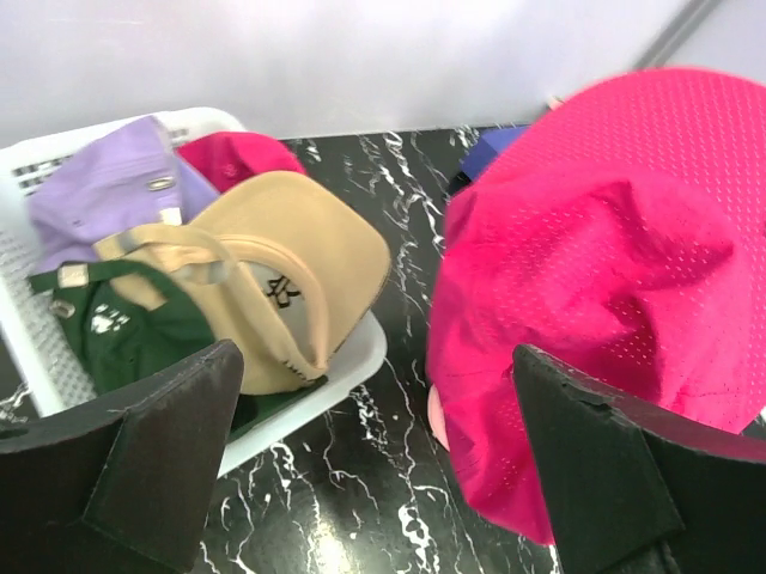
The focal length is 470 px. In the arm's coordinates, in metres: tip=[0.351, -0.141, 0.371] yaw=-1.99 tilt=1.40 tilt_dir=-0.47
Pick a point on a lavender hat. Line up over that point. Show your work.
Lavender hat: at (126, 179)
Spot straight below the gripper: (272, 491)
Offset right in the image ≈ -0.170 m
Offset up in the image ≈ 0.231 m
Image right, in the arm's axes = (cos(yaw), sin(yaw)) = (cos(-1.99), sin(-1.99)) = (-0.407, -0.913)
Image up, in the arm's axes = (-sin(yaw), cos(yaw)) = (0.913, -0.407)
Move = offset right × image right + offset up × image up = -0.170 × (-0.407, -0.913) + 0.231 × (0.913, -0.407) = (0.280, 0.061) m
Target = tip + move = (0.351, -0.141) + (0.280, 0.061) = (0.631, -0.080) m
Length of the move = √(0.280² + 0.061²) = 0.287 m
Already lined up (within 0.02 m)? 0.287 ≥ 0.02, so no
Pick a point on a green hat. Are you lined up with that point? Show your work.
Green hat: at (123, 341)
Spot straight below the gripper: (272, 491)
Offset right in the image ≈ -0.146 m
Offset up in the image ≈ 0.104 m
Image right, in the arm's axes = (cos(yaw), sin(yaw)) = (cos(-1.99), sin(-1.99)) = (-0.407, -0.913)
Image up, in the arm's axes = (-sin(yaw), cos(yaw)) = (0.913, -0.407)
Move = offset right × image right + offset up × image up = -0.146 × (-0.407, -0.913) + 0.104 × (0.913, -0.407) = (0.154, 0.091) m
Target = tip + move = (0.351, -0.141) + (0.154, 0.091) = (0.505, -0.050) m
Length of the move = √(0.154² + 0.091²) = 0.179 m
Lined up (within 0.02 m)? 0.179 ≥ 0.02, so no
